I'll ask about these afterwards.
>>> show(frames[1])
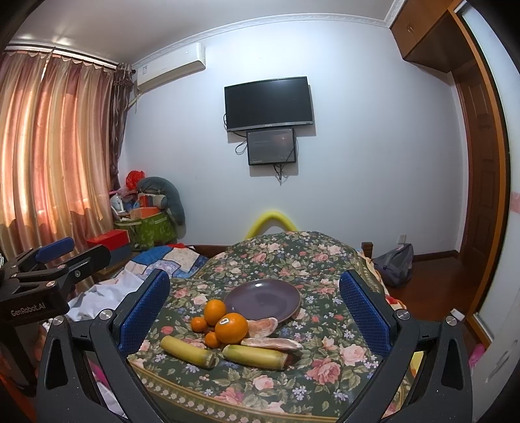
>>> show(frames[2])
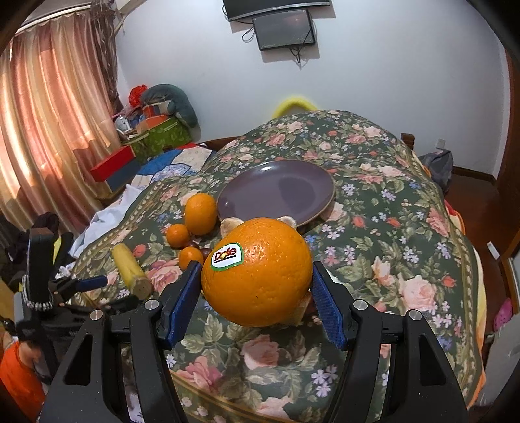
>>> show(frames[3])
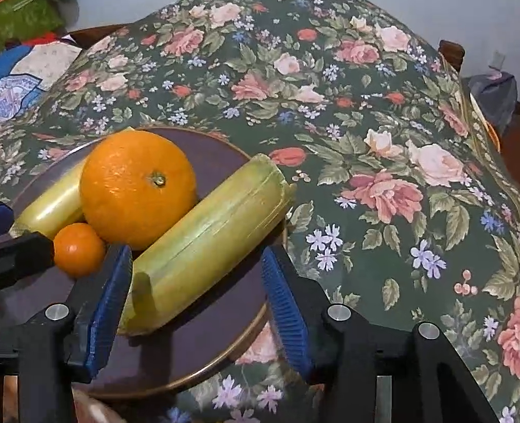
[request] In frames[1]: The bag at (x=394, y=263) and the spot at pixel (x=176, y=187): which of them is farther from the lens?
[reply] The spot at pixel (x=176, y=187)
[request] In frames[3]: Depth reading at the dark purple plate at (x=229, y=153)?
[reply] 0.21 m
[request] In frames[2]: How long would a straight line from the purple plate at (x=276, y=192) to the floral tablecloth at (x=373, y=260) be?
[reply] 0.20 m
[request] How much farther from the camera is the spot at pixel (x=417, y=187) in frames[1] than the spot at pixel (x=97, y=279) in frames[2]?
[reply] 1.17 m
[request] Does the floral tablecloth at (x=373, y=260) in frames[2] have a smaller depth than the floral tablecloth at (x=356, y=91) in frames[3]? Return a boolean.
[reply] True
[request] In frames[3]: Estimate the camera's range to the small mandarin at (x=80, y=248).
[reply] 0.16 m
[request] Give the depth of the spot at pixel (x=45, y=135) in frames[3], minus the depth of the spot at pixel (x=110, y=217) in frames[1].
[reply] -1.33 m
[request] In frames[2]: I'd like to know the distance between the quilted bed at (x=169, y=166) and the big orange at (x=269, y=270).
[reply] 1.08 m
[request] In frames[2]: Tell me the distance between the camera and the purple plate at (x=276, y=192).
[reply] 0.34 m
